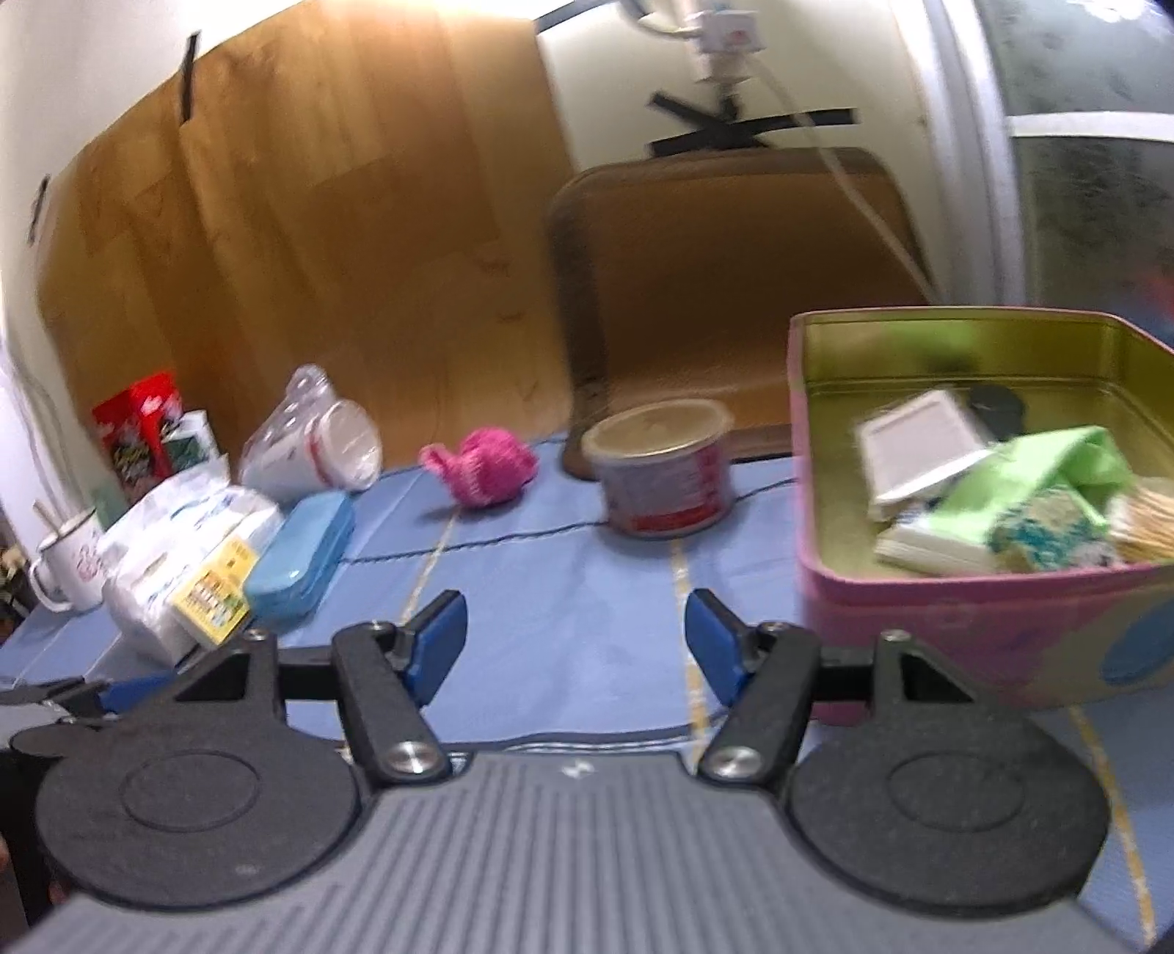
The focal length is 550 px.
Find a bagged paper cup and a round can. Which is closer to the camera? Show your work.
Bagged paper cup: pixel (323, 445), depth: about 47.4 cm
Round can: pixel (665, 470), depth: about 28.9 cm
Depths: 28.9 < 47.4
Answer: round can
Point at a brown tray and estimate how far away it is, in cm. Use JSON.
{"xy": [734, 294], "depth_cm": 47.0}
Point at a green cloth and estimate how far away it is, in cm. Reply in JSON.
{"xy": [1028, 478], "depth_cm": 21.0}
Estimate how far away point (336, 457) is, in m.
0.483
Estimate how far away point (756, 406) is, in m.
0.436
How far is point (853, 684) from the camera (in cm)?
8.1
